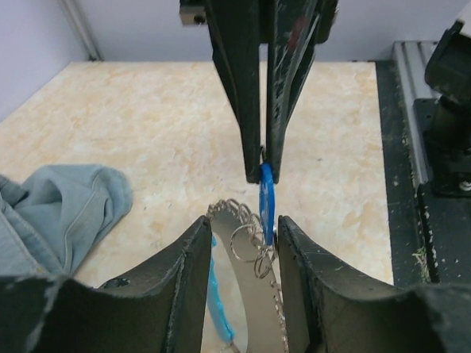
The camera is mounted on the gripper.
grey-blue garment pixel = x=49, y=209
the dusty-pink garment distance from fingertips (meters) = not visible
